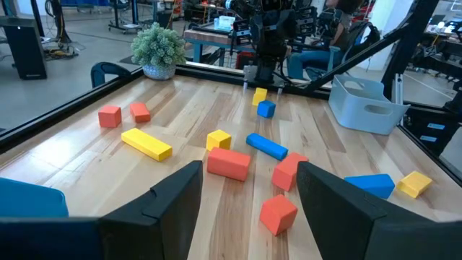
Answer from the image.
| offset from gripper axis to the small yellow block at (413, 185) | 28.0 centimeters right, 15.2 centimeters down |
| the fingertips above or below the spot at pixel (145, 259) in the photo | above |
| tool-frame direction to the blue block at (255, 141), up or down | down |
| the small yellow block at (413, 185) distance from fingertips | 39.0 centimeters |
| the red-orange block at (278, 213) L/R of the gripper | right |
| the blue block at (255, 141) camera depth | 43.3 centimeters |
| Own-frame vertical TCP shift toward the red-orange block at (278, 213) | down |
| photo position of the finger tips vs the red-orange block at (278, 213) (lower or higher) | higher |
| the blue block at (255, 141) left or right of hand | right |
